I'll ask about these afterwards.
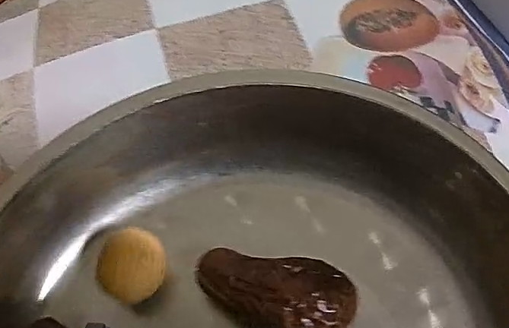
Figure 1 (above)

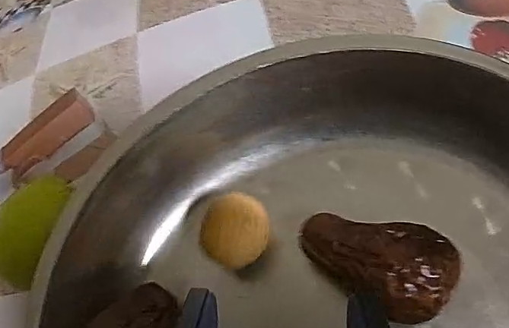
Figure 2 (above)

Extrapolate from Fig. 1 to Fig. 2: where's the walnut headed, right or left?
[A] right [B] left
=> A
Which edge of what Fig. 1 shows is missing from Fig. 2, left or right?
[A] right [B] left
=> A
